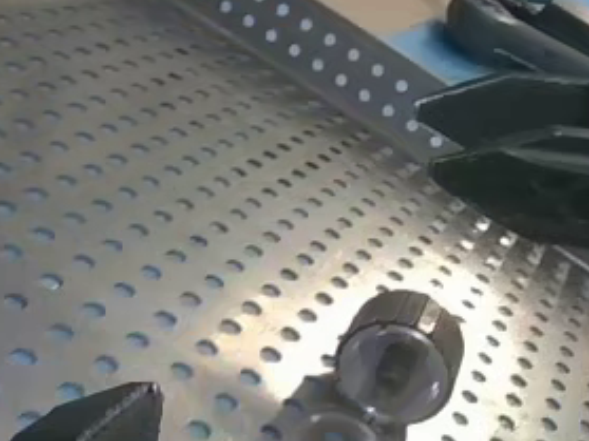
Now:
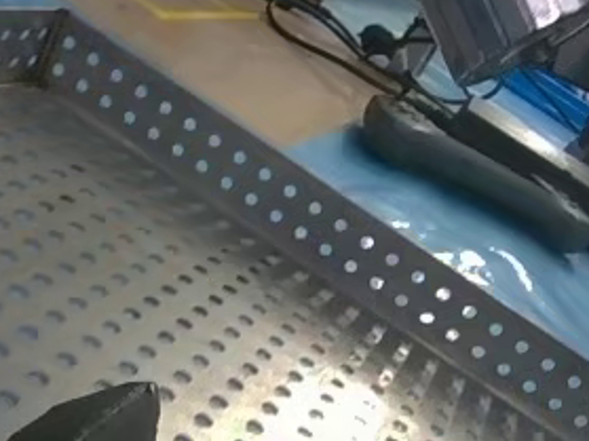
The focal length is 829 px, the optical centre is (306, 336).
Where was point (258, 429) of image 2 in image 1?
[355, 271]
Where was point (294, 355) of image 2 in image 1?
[385, 215]
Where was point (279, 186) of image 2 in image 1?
[368, 67]
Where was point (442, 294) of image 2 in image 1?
hidden
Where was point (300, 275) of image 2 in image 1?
[389, 149]
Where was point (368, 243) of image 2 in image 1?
hidden
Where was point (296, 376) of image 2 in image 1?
[387, 232]
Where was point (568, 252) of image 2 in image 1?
out of view
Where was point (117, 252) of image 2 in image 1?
[222, 122]
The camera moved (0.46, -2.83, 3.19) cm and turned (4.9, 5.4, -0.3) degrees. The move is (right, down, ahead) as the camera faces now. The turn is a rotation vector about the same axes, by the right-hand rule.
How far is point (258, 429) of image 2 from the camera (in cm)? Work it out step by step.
In image 1: (355, 271)
Lens distortion: small
Corrected for the turn = (355, 271) rotated by (-4.9, -5.4, 0.3) degrees = (277, 342)
Shift in y = 342 - 429 = -87 px
Pixels from centre = 342 - 336 = 6 px
Depth = (focal length * move down - pixels from centre * move ahead) / shift = (829 * (-2.83) - 6 * 3.19) / (-87) = (-2346.07 - 19.14) / (-87) = -2365.21 / (-87) = 27.2 cm
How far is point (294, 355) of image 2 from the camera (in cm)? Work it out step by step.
In image 1: (385, 215)
Lens distortion: small
Corrected for the turn = (385, 215) rotated by (-4.9, -5.4, 0.3) degrees = (307, 287)
Shift in y = 287 - 355 = -68 px
Pixels from centre = 287 - 336 = -49 px
Depth = (focal length * move down - pixels from centre * move ahead) / shift = (829 * (-2.83) - (-49) * 3.19) / (-68) = (-2346.07 - (-156.31)) / (-68) = -2189.76 / (-68) = 32.2 cm
